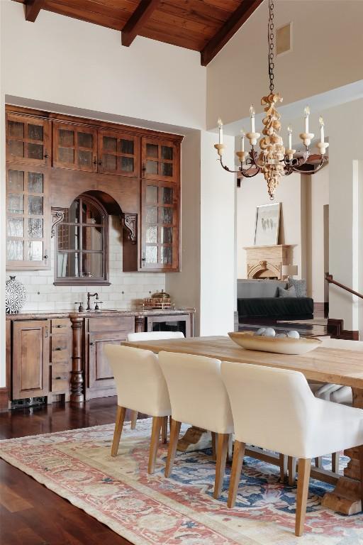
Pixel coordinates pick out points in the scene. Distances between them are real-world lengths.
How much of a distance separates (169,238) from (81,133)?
152 cm

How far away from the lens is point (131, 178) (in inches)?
259

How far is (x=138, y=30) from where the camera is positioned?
6.04 meters

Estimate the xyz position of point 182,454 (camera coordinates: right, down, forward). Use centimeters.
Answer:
(1, 119, 405)

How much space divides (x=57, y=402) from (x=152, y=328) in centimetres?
129

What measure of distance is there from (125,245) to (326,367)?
4.13 meters

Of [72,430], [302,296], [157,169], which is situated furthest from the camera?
[302,296]

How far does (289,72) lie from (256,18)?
0.83 m

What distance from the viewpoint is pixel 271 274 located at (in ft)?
52.1

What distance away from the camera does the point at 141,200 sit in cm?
666

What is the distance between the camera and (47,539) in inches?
108

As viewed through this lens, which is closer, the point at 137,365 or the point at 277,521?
the point at 277,521

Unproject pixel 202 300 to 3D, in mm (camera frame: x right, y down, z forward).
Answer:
(229, 307, 6766)

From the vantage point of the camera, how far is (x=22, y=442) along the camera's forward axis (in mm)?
4383

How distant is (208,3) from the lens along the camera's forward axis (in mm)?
6148

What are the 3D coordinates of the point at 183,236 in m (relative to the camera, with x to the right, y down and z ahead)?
(0.03, -0.40, 6.99)

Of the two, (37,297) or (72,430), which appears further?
(37,297)

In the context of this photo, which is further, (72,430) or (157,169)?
(157,169)

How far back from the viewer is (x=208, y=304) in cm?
682

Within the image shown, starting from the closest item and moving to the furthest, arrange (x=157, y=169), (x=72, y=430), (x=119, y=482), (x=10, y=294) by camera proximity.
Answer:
(x=119, y=482) → (x=72, y=430) → (x=10, y=294) → (x=157, y=169)

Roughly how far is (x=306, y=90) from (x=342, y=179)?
2967mm

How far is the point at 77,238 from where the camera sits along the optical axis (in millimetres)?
6590

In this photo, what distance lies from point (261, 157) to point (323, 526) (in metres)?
2.50
